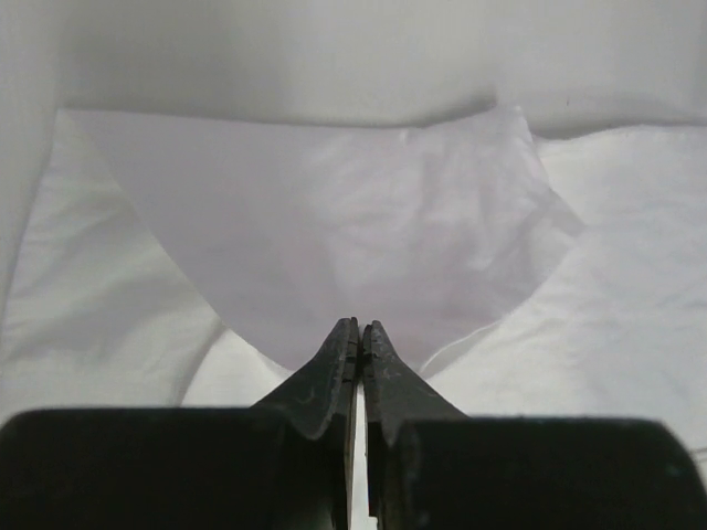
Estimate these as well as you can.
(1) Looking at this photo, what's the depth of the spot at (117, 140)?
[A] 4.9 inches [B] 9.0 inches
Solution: [B]
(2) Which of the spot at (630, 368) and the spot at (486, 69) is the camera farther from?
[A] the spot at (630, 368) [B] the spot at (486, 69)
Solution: [A]
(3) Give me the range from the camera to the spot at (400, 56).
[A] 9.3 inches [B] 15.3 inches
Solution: [A]
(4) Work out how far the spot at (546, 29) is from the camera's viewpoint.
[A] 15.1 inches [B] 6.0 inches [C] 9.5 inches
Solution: [C]
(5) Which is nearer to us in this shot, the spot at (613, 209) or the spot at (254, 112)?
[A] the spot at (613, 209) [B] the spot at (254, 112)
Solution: [B]
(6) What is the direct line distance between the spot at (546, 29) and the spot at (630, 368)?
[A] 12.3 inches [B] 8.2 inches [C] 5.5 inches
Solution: [B]
